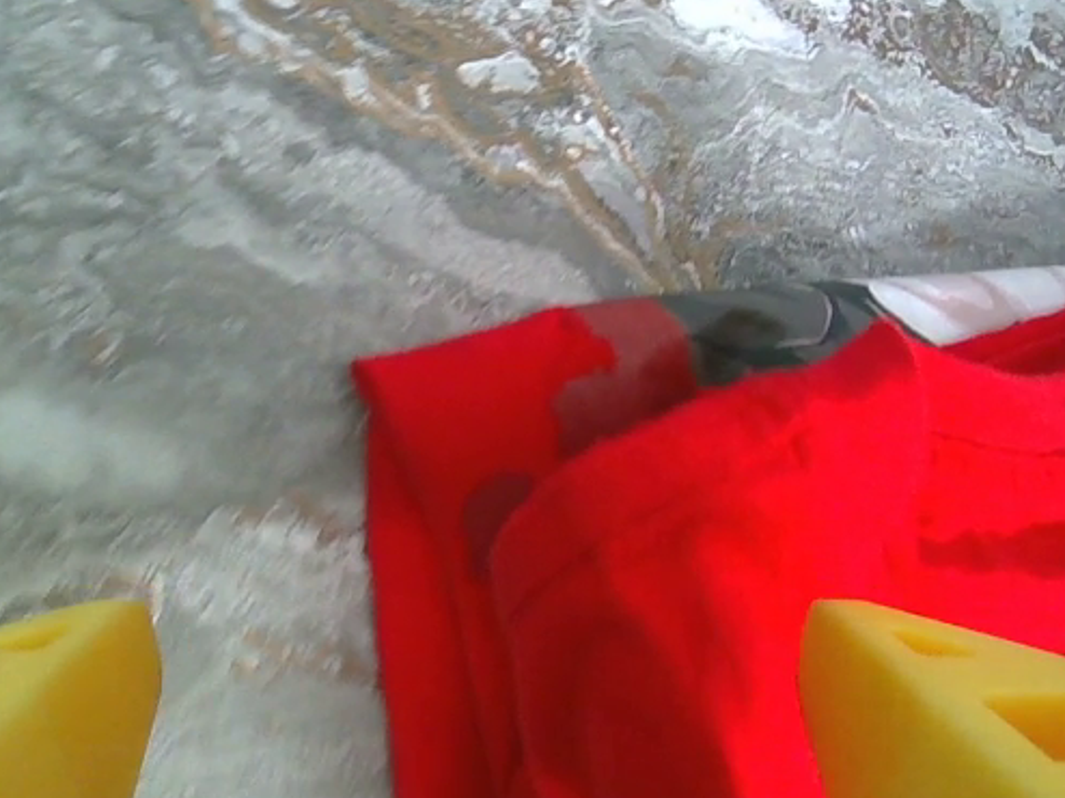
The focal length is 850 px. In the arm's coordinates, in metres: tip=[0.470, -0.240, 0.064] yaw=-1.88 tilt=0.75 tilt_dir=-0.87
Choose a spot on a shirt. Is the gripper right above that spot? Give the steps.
Shirt: at (736, 568)
Going straight down, the gripper lands at: (348, 596)
Error right in the picture ≈ 0.038 m
Error up in the picture ≈ 0.008 m
Picture right, in the arm's axes = (cos(yaw), sin(yaw)) = (cos(-1.88), sin(-1.88)) = (-0.304, -0.953)
Picture up, in the arm's axes = (-sin(yaw), cos(yaw)) = (0.953, -0.304)
Move = error right × picture right + error up × picture up = 0.038 × (-0.304, -0.953) + 0.008 × (0.953, -0.304) = (-0.004, -0.039) m
Target = tip + move = (0.470, -0.240) + (-0.004, -0.039) = (0.466, -0.279) m
Length of the move = √((-0.004)² + (-0.039)²) = 0.039 m
Lined up (within 0.02 m)? 0.039 ≥ 0.02, so no
